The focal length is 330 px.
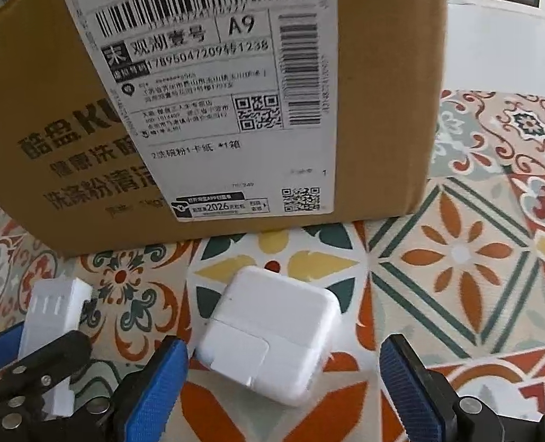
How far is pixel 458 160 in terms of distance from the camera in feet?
0.554

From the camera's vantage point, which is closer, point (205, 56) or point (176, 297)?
point (205, 56)

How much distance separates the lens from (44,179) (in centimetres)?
12.9

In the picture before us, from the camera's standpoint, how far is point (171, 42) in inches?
3.24

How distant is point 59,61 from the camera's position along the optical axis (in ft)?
0.268

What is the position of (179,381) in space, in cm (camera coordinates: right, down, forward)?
(-3.3, 5.6, 10.2)

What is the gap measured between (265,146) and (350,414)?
0.108 m

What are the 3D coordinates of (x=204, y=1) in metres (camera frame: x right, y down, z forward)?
(-0.018, -0.060, 0.072)

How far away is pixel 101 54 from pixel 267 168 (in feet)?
0.247

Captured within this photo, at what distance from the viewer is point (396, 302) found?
13.1cm

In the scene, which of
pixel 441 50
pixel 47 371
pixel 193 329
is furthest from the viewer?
pixel 193 329

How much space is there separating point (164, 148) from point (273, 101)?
45 mm

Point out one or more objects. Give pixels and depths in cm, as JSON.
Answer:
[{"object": "white square power adapter", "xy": [271, 335], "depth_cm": 10.7}, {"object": "shipping label", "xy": [205, 65], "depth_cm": 9.0}, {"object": "patterned tablecloth", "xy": [518, 261], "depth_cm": 12.5}]

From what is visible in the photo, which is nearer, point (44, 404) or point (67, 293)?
point (44, 404)

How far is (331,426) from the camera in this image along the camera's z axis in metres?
0.107

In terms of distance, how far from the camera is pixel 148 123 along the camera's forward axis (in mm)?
108

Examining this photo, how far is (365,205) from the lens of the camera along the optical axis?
0.475 ft

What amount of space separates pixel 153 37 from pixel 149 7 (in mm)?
10
